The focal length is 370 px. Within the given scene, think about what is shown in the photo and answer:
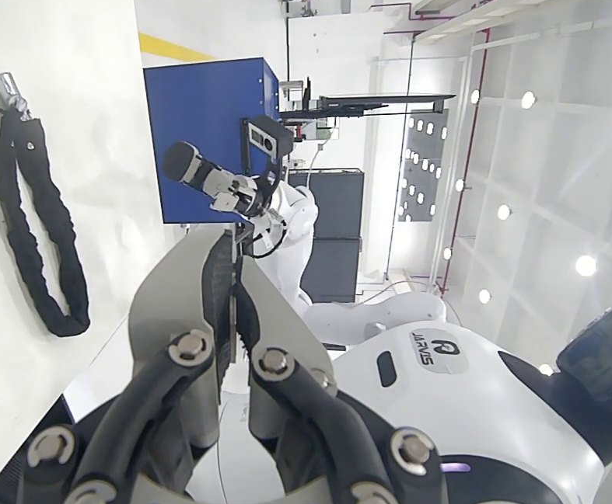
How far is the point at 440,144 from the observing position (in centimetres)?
699.2

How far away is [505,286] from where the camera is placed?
608.6 cm

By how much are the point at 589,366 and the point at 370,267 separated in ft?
23.140

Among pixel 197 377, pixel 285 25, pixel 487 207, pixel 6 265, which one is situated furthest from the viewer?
pixel 285 25

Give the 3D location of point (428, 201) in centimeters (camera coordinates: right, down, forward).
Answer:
(221.4, -91.9, 728.4)

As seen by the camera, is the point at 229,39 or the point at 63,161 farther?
the point at 229,39

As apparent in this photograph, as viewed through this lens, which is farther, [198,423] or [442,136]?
[442,136]

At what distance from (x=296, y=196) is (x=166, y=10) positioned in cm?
232.5

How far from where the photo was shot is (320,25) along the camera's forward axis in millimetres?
7205

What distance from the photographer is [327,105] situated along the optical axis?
108.16 inches

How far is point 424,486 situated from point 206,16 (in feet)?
12.356

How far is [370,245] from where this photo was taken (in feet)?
24.339

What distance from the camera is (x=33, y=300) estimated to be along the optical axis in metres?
0.363

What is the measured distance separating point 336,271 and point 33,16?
4.205m

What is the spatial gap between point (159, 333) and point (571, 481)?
0.503 meters

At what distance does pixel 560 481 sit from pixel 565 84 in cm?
606.8

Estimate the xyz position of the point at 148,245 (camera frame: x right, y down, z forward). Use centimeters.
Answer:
(-30.9, -1.4, 69.4)

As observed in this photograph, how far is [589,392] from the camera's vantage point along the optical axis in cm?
49.3

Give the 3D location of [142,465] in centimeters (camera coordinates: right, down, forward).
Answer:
(-3.1, 4.1, 6.6)

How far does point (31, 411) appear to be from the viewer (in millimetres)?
356

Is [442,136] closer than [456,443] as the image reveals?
No

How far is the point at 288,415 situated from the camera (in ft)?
0.269

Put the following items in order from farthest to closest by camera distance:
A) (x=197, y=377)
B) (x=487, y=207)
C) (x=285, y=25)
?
(x=285, y=25) → (x=487, y=207) → (x=197, y=377)
